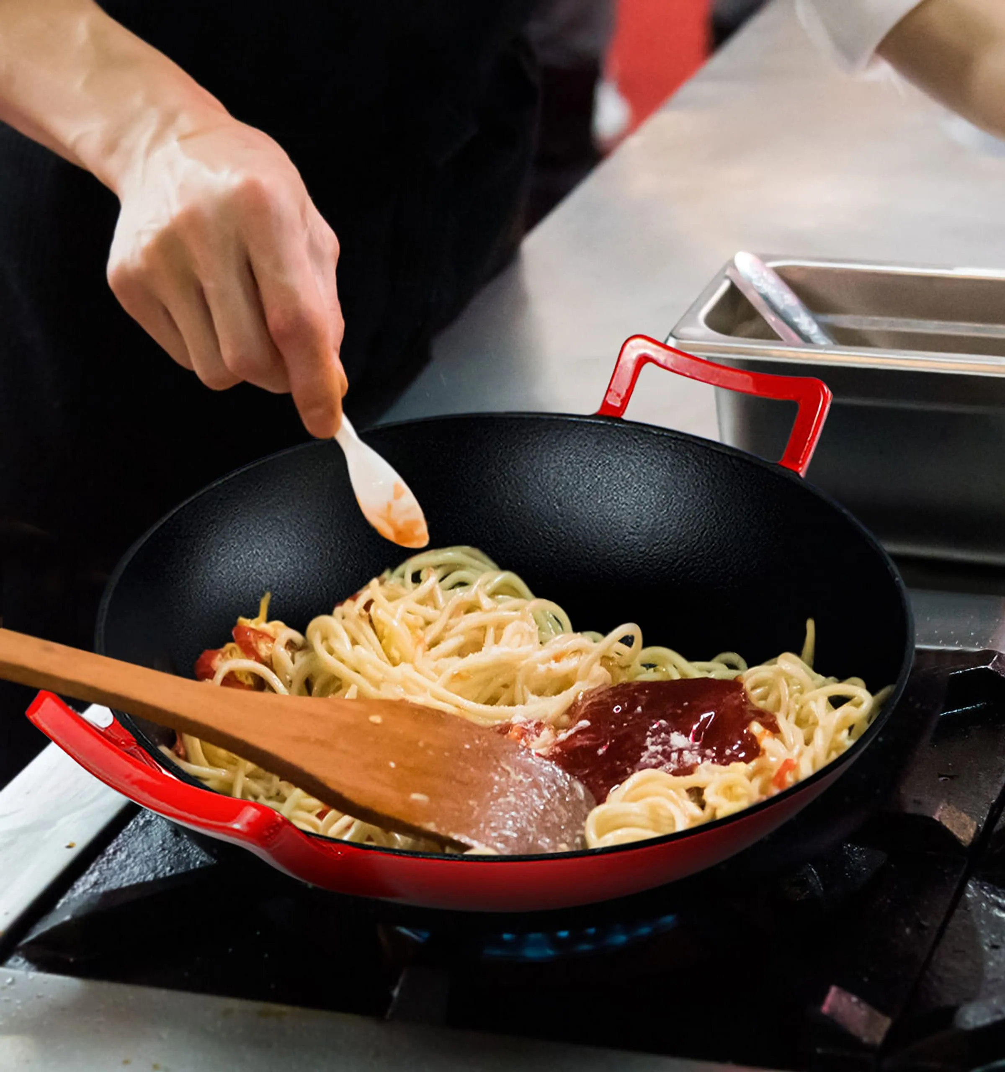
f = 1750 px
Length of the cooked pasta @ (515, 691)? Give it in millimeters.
311 mm
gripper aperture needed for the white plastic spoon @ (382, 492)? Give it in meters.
0.023 m
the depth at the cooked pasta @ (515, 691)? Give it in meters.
0.822 m
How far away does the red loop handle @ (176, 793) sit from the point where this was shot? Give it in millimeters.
611 mm
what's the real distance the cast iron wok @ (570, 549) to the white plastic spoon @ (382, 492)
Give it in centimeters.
12.1 cm
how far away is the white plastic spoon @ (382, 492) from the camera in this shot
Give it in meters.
0.797 m
